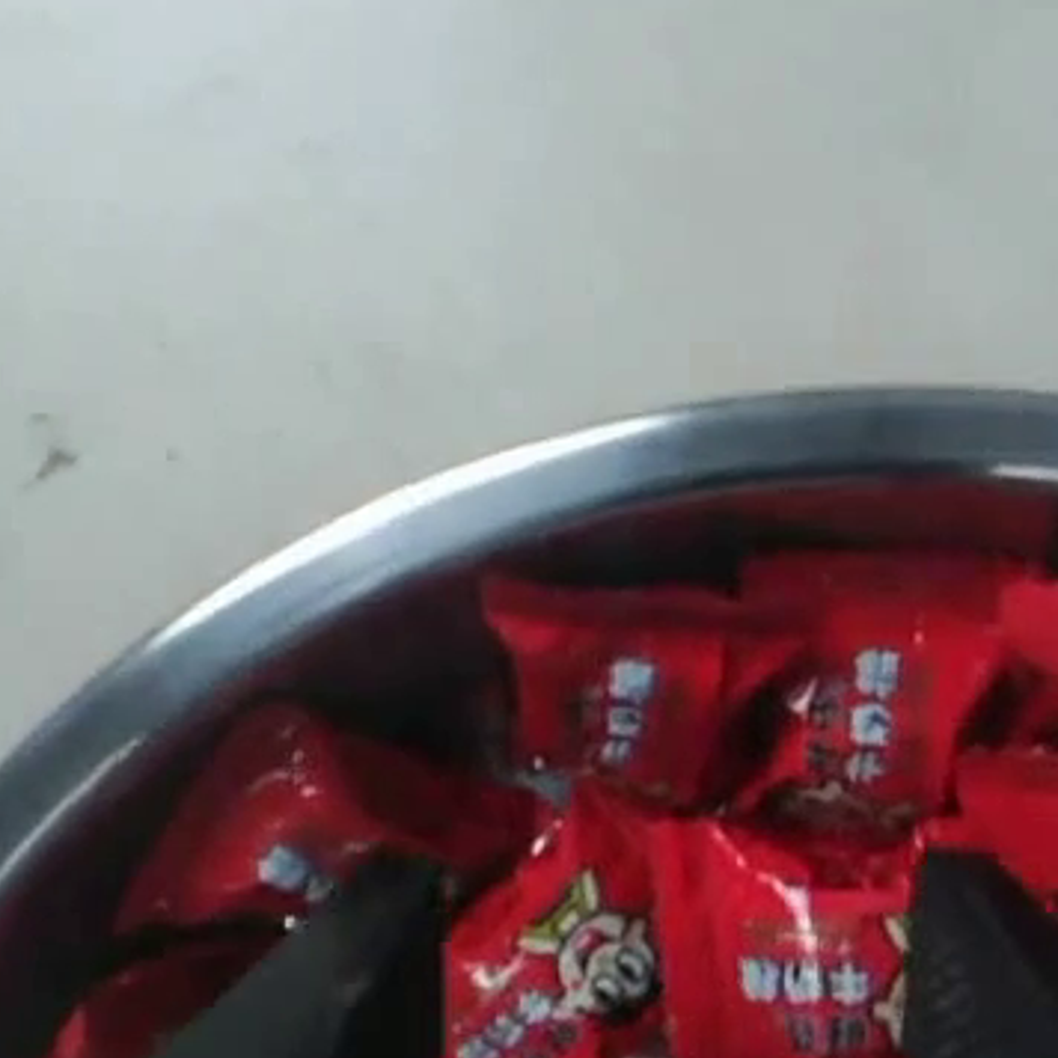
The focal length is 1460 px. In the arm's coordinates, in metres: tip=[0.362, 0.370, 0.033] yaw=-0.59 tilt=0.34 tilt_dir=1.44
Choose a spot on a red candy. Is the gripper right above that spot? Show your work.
Red candy: pixel (786, 955)
Spot straight below the gripper: (718, 869)
Gap right in the image ~ 0.007 m
Gap up in the image ~ -0.007 m
Image right, in the arm's axes = (cos(yaw), sin(yaw)) = (cos(-0.59), sin(-0.59)) = (0.831, -0.556)
Image up, in the arm's axes = (-sin(yaw), cos(yaw)) = (0.556, 0.831)
Move = gap right * image right + gap up * image up = 0.007 * (0.831, -0.556) + (-0.007) * (0.556, 0.831) = (0.002, -0.010) m
Goal = tip + move = (0.362, 0.370) + (0.002, -0.010) = (0.364, 0.360) m
Distance to move = sqrt(0.002**2 + (-0.010)**2) = 0.010 m
Lined up (within 0.02 m)? 0.010 < 0.02, so yes
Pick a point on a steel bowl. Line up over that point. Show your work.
Steel bowl: pixel (355, 619)
Spot straight below the gripper: (718, 869)
Gap right in the image ~ -0.033 m
Gap up in the image ~ 0.026 m
Image right, in the arm's axes = (cos(yaw), sin(yaw)) = (cos(-0.59), sin(-0.59)) = (0.831, -0.556)
Image up, in the arm's axes = (-sin(yaw), cos(yaw)) = (0.556, 0.831)
Move = gap right * image right + gap up * image up = -0.033 * (0.831, -0.556) + 0.026 * (0.556, 0.831) = (-0.013, 0.040) m
Goal = tip + move = (0.362, 0.370) + (-0.013, 0.040) = (0.349, 0.410) m
Distance to move = sqrt((-0.013)**2 + 0.040**2) = 0.042 m
Lined up before the move (within 0.02 m)? 0.042 >= 0.02, so no
